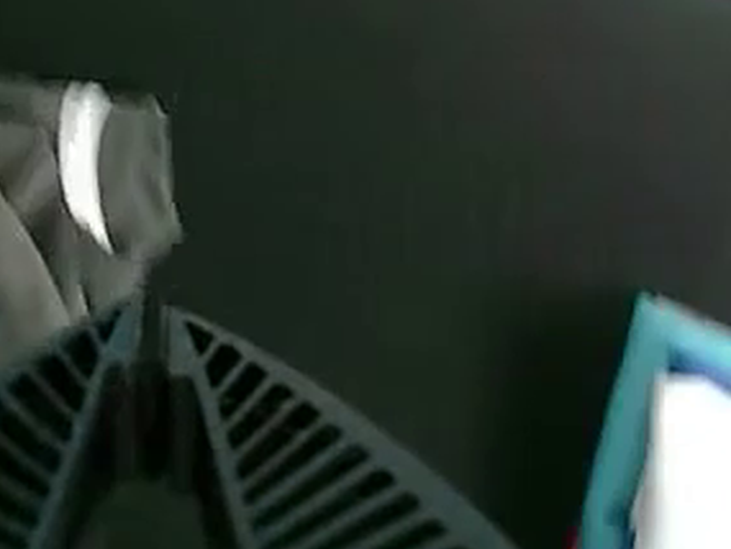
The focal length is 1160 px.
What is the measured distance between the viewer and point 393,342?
0.413 meters

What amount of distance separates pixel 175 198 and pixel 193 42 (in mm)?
67

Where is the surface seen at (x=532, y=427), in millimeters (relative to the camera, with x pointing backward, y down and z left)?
(-415, 51, -55)

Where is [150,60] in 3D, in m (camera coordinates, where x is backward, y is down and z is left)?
(-0.428, -0.080, 0.080)

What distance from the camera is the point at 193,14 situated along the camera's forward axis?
0.440 meters

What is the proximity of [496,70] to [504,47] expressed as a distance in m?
0.012

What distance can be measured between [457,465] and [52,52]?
0.205m

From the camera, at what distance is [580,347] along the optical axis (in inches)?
16.93

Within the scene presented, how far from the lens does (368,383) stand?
406mm

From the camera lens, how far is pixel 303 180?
0.426 meters

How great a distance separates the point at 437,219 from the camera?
1.426ft

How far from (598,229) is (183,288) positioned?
0.157 m

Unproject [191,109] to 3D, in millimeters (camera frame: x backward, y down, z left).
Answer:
(-425, -61, 64)

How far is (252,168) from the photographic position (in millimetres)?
423

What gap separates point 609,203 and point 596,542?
0.131m

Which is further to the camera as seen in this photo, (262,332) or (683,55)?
(683,55)

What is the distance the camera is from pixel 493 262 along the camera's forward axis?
0.433 meters

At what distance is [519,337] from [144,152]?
147mm

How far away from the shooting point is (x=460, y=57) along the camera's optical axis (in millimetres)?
462
